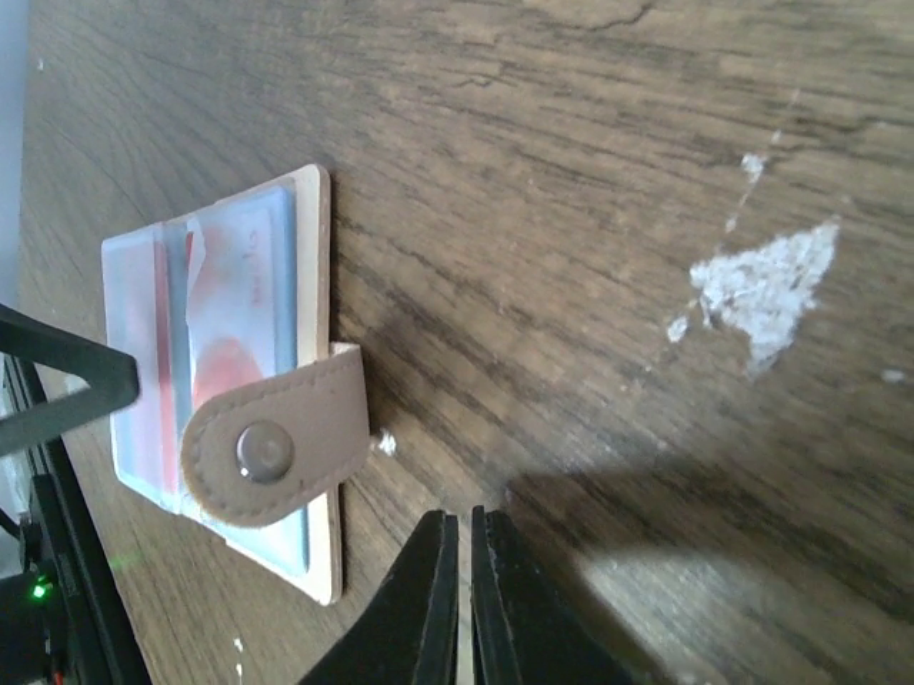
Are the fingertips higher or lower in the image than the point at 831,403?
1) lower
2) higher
1) lower
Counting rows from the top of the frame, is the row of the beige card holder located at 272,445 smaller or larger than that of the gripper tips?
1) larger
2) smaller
2) smaller
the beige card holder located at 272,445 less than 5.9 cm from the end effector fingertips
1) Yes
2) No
1) Yes
